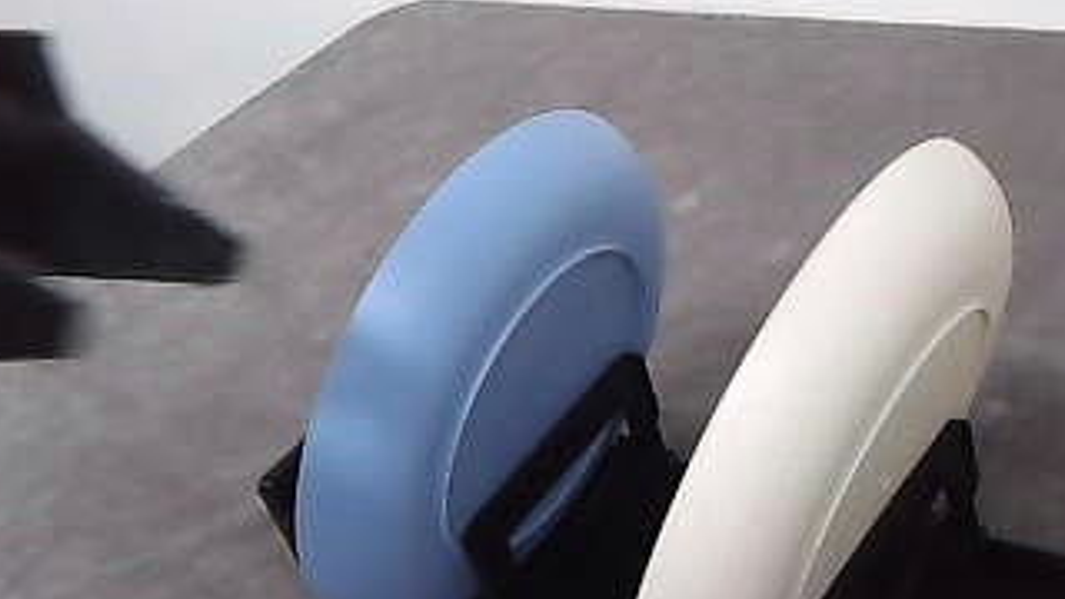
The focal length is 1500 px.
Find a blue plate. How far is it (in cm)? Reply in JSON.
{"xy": [514, 287], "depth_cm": 47.7}
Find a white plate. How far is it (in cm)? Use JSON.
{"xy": [870, 354], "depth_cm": 37.8}
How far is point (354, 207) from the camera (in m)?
0.901
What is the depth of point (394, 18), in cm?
113.4
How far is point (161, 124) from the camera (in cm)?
152.6
